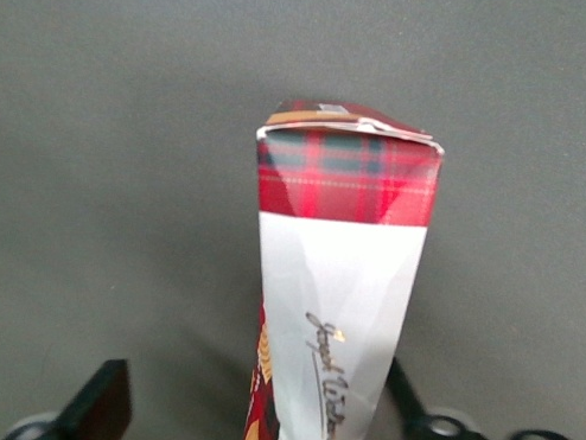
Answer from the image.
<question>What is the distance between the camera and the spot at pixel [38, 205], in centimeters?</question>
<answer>21.3</answer>
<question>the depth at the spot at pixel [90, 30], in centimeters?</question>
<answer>19.0</answer>
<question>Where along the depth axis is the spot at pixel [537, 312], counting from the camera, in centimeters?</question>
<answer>21.3</answer>
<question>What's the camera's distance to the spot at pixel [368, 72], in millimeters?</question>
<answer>188</answer>
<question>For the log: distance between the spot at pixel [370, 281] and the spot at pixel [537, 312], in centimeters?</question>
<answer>14.7</answer>
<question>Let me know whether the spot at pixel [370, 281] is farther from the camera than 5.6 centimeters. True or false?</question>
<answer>True</answer>
